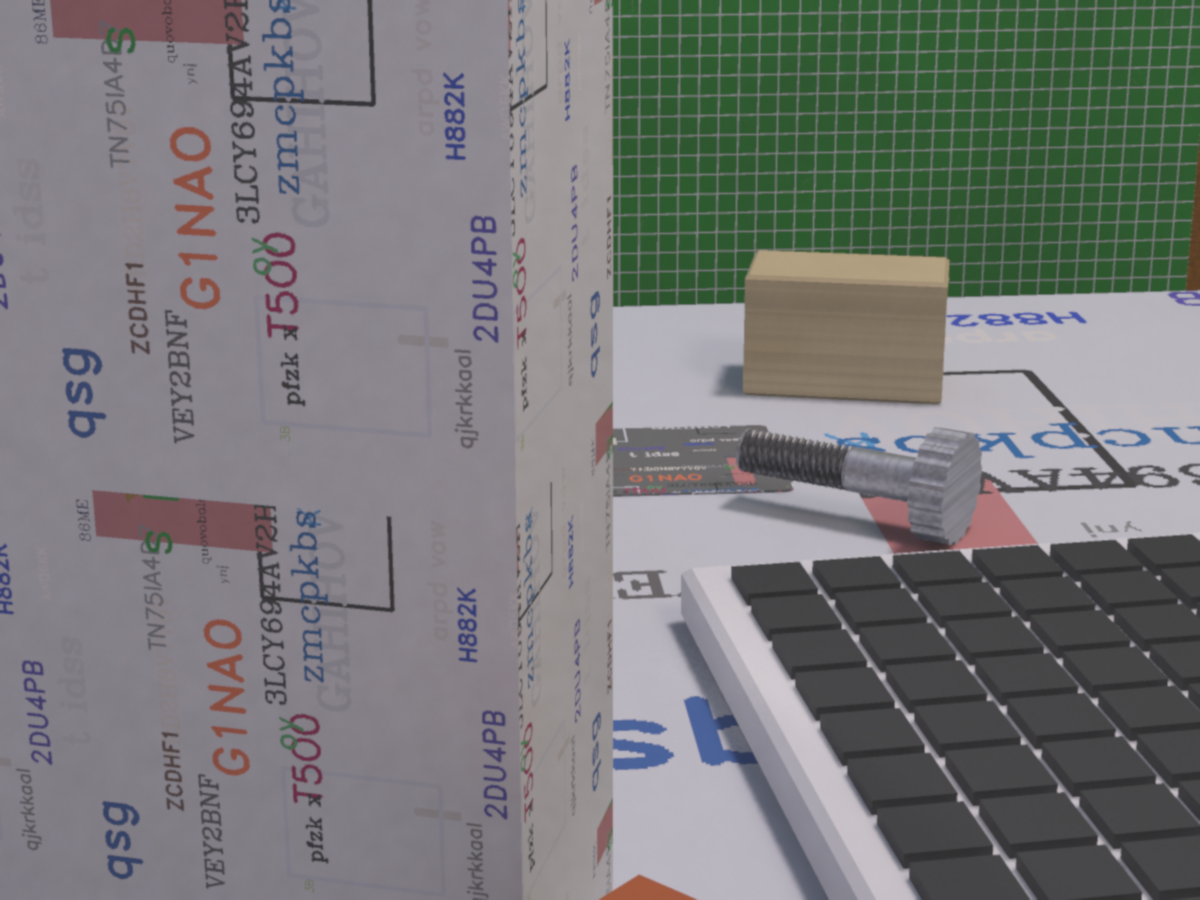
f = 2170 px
[request] The block located at (845,326) or the bolt located at (915,481): which one is farther away from the camera?
[reply] block
[request] Can you tell how far the spot at pixel (440,269) is from the camera in metres? Leave out the unit.
[reply] 0.290
[request] Which is farther out, the spot at pixel (1127,510) or the spot at pixel (964,830)?
[reply] spot at pixel (1127,510)
[request] Give me the range from the camera to the spot at pixel (72,143). Measure in metres. Leave out the unit.
[reply] 0.297
